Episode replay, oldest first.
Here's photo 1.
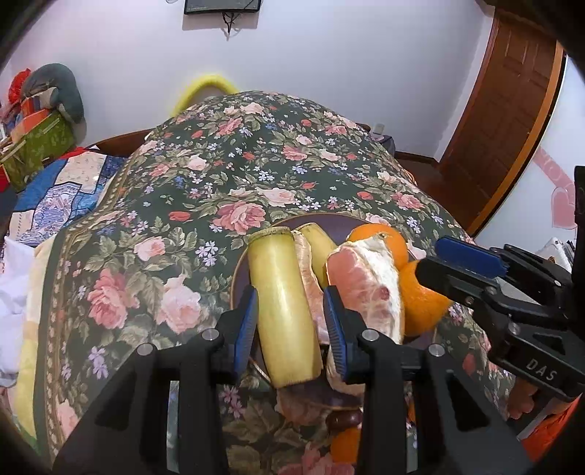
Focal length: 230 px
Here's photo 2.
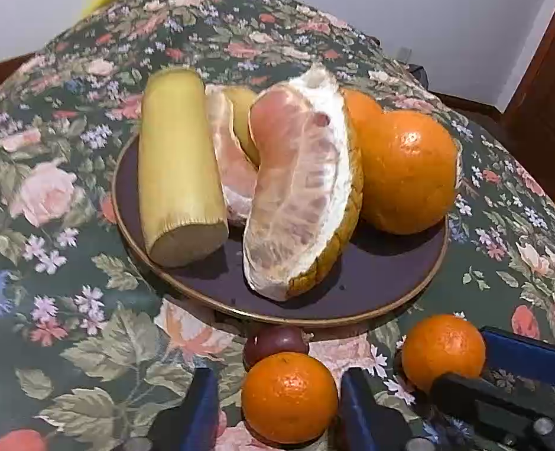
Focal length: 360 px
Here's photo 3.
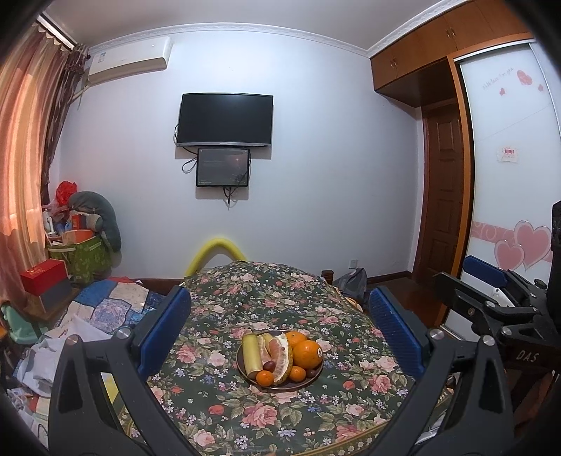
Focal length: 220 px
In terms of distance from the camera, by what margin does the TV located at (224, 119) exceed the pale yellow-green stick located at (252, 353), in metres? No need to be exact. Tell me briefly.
1.05m behind.

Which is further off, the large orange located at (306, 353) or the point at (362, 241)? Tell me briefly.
The point at (362, 241) is deeper.

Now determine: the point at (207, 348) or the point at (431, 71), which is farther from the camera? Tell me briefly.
The point at (431, 71) is farther.

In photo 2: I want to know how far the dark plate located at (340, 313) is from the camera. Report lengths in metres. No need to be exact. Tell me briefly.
It's roughly 0.15m from the lens.

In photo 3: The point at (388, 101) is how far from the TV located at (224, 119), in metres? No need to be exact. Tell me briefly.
Straight line: 1.70m.

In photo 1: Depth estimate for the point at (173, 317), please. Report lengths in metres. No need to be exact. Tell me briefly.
Around 0.16m.

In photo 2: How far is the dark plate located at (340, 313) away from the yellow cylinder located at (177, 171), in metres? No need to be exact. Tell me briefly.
About 0.09m.

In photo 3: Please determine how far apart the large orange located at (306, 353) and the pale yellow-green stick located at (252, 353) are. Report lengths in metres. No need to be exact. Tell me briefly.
The distance is about 0.11m.

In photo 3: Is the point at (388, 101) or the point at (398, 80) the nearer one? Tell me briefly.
The point at (398, 80), I think.

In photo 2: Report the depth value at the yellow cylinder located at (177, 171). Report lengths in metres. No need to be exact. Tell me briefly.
0.15m or so.

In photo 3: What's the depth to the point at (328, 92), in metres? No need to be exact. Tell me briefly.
Around 1.66m.

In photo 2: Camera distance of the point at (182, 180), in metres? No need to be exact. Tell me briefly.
Looks like 0.15m.

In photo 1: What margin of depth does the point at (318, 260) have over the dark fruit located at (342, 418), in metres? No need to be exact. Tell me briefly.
By about 0.07m.

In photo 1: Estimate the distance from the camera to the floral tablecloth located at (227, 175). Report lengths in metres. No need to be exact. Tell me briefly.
Close to 0.33m.

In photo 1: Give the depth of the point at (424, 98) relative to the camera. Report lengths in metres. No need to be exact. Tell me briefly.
1.38m.

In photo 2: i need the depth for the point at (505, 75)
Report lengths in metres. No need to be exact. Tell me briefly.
1.85m from the camera.

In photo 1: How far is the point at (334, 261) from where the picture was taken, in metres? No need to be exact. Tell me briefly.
Somewhere near 0.17m.

